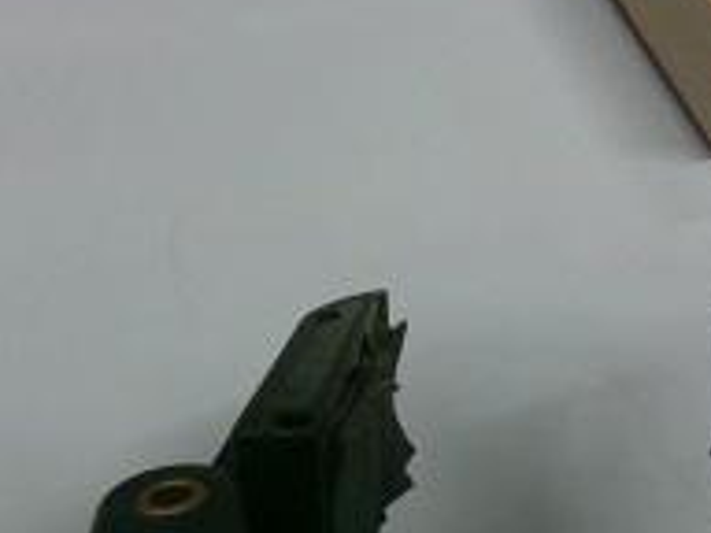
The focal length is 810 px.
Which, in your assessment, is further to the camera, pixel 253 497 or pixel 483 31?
pixel 483 31

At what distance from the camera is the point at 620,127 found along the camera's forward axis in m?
0.179

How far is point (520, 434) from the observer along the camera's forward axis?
0.447 feet

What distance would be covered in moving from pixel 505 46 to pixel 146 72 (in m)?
0.086

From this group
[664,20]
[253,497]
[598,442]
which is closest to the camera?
[253,497]

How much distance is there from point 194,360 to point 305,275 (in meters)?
0.027

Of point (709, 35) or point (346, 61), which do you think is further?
point (346, 61)

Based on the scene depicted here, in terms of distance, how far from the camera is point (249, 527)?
7.5 centimetres

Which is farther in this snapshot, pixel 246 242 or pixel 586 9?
pixel 586 9

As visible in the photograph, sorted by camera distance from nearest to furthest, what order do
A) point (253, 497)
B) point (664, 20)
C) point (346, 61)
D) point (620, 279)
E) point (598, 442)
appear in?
point (253, 497) → point (598, 442) → point (620, 279) → point (664, 20) → point (346, 61)

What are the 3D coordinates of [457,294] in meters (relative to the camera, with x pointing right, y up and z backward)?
(0.020, -0.005, -0.156)

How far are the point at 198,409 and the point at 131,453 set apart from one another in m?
0.013

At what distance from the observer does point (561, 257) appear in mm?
159

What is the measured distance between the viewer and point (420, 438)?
0.453ft

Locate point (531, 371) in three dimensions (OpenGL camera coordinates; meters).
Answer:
(0.032, -0.019, -0.144)

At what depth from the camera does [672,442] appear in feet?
0.433

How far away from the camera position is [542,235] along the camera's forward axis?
16.3cm

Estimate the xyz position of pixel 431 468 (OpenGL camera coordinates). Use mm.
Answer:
(13, -34, -135)

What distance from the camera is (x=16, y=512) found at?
5.46 inches

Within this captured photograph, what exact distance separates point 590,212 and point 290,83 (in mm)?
78

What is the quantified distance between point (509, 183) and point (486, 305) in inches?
1.27

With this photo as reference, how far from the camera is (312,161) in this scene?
0.593 feet

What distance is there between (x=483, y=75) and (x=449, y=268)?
57mm
